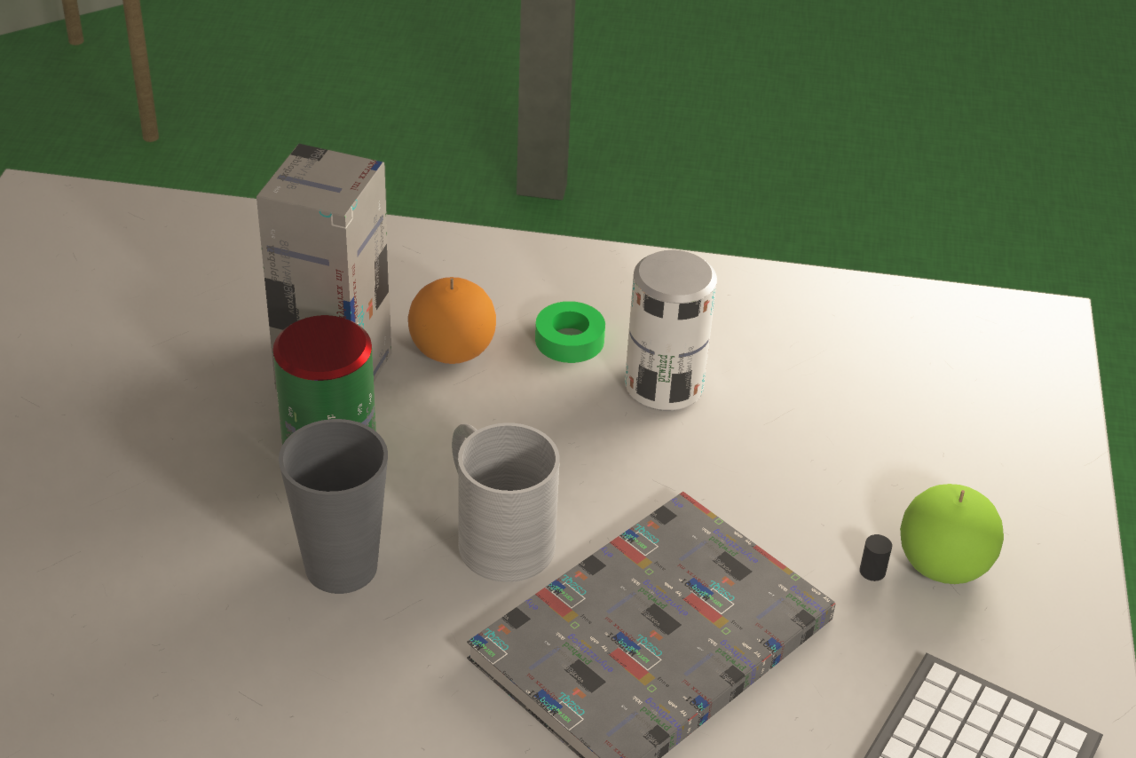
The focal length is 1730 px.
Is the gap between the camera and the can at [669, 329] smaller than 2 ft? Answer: no
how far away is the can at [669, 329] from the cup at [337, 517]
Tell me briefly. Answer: 1.0 ft
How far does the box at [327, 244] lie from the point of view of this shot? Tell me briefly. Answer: Approximately 4.3 ft.
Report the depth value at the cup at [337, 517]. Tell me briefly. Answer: Looks like 3.9 ft.
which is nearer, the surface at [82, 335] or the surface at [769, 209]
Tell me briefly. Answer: the surface at [82, 335]
